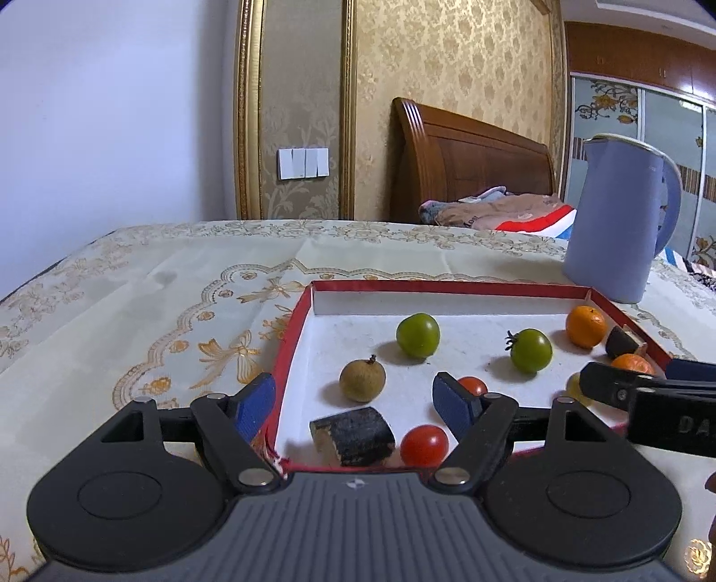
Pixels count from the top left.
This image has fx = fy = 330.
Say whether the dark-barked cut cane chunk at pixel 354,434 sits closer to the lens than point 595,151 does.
Yes
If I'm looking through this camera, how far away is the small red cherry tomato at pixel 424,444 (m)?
~0.156 m
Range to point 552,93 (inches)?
~79.7 in
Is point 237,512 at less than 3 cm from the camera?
No
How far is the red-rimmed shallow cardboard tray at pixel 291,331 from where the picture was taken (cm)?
~23.8 cm
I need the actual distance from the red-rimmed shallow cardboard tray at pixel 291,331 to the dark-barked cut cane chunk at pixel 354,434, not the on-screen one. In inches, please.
~4.3 in
